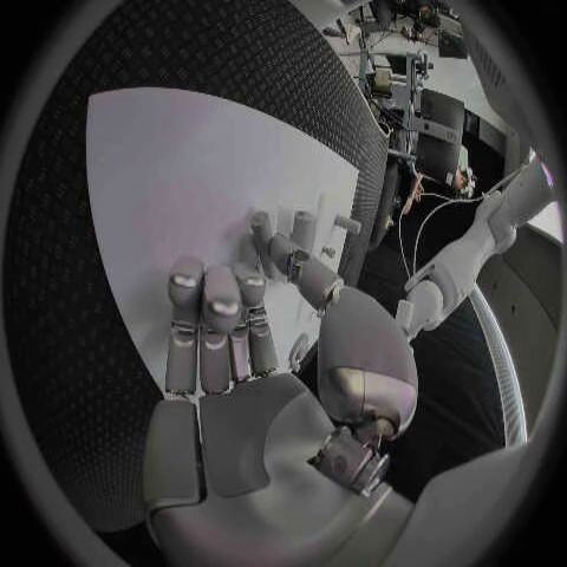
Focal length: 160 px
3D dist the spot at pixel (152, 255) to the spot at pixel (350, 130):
0.31 metres
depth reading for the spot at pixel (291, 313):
0.24 metres
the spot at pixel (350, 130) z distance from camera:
0.21 metres
